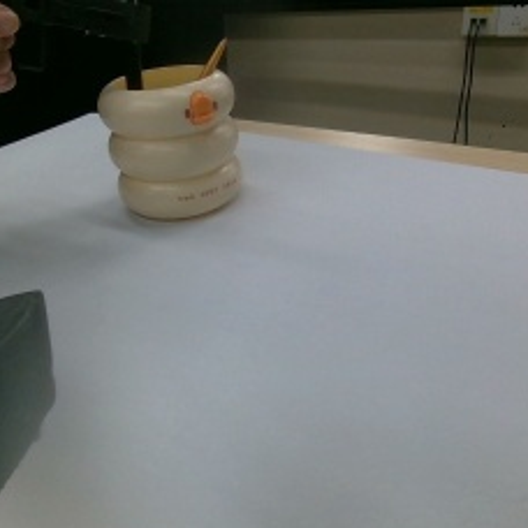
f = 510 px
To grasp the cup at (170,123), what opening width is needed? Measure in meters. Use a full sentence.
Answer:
The span of the cup at (170,123) from edge to edge is 0.095 m.
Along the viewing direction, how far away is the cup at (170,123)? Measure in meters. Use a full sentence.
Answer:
The cup at (170,123) is at a depth of 0.346 m.
